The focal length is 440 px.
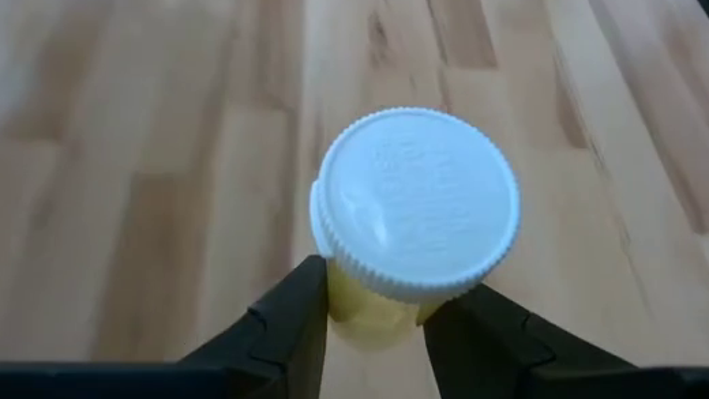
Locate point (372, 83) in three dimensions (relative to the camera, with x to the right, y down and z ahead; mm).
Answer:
(11, -74, 283)

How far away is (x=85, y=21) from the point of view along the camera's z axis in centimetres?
28.9

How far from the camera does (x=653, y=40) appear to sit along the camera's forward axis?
1.086 feet

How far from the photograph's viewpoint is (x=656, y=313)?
0.727ft

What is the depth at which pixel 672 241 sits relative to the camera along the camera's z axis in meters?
0.244

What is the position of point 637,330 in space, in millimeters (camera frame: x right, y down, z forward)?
(137, 63, 216)

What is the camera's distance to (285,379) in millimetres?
58

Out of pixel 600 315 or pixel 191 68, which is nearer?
pixel 600 315

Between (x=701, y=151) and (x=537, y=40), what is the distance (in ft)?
0.415

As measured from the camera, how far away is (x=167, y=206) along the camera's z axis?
22.6 centimetres

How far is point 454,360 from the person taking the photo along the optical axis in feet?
0.270

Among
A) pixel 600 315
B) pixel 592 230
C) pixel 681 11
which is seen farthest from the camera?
pixel 681 11

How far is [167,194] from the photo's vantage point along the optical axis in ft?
0.752

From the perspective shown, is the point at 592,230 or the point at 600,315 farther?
the point at 592,230

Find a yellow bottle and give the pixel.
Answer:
[409, 230]

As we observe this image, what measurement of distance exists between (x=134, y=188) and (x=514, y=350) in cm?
21.8

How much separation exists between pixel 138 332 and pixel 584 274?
21.8 centimetres

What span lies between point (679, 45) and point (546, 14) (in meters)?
0.099
